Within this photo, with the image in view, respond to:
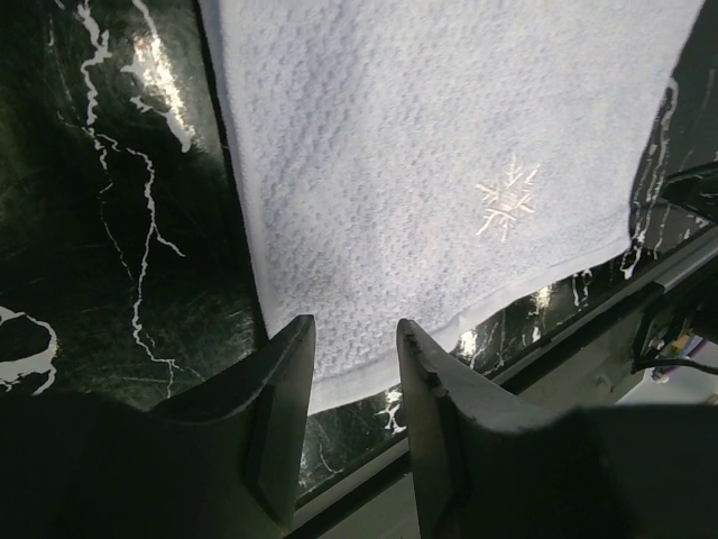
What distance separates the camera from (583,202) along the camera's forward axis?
0.803ft

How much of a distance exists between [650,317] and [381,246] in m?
0.315

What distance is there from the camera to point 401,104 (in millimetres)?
154

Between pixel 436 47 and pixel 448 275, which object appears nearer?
pixel 436 47

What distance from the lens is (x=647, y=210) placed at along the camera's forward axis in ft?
0.989

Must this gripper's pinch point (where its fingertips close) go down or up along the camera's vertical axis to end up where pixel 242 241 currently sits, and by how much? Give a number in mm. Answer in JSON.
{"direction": "up", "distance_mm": 30}

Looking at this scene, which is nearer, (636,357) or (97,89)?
(97,89)

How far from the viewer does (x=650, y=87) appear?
0.783 ft

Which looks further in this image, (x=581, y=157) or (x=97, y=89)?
(x=581, y=157)

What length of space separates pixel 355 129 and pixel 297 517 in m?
0.193

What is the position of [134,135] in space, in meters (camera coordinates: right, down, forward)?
(-0.059, -0.036, 0.113)

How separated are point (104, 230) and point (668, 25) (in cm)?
27.8

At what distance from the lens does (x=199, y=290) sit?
0.464 feet

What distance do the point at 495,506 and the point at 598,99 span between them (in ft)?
0.732

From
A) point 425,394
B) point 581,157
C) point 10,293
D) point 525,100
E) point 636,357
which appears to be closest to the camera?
point 425,394

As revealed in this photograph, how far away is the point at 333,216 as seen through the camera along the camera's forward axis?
159mm

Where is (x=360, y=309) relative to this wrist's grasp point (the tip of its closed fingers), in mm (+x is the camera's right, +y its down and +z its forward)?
(2, -4, 36)

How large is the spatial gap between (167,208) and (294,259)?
0.154 feet

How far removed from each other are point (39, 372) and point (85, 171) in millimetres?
60

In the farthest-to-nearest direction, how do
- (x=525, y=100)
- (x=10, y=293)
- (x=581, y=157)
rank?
1. (x=581, y=157)
2. (x=525, y=100)
3. (x=10, y=293)

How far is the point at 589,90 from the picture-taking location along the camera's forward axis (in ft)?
0.685

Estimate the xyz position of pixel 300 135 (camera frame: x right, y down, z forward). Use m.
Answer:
(-0.019, -0.044, 0.139)

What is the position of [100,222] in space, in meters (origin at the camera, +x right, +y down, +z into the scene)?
(-0.071, -0.014, 0.117)

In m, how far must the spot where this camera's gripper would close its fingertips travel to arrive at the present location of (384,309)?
0.046

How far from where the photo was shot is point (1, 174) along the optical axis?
0.334 ft

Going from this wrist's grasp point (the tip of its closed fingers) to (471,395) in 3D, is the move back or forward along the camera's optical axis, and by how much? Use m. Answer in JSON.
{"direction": "back", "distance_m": 0.067}

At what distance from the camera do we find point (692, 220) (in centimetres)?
35.6
